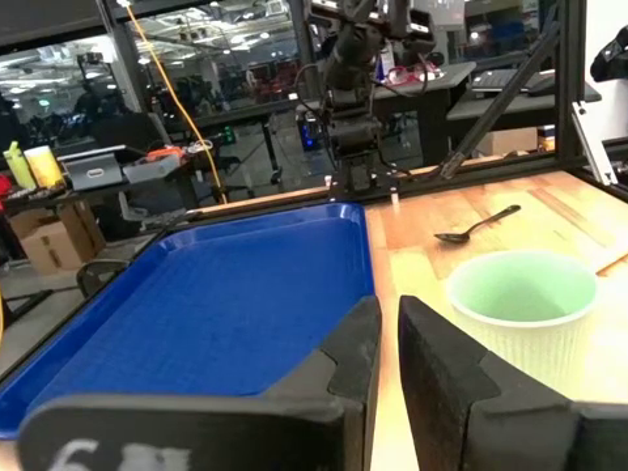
estimated 3D distance, the point at (1, 115) to the point at (55, 94): 48.8 centimetres.
distance from camera to the point at (479, 175): 75.3 centimetres.
depth reading for the point at (183, 270): 67.6 centimetres.
the point at (183, 270) / the point at (479, 175) distance: 53.5 centimetres.
lens-to-point at (361, 76) distance: 62.0 centimetres.
shallower of the point at (348, 38) and the point at (29, 77): The point at (348, 38).
measured depth of the point at (55, 94): 368.2 centimetres.
depth at the point at (1, 115): 372.9 centimetres.
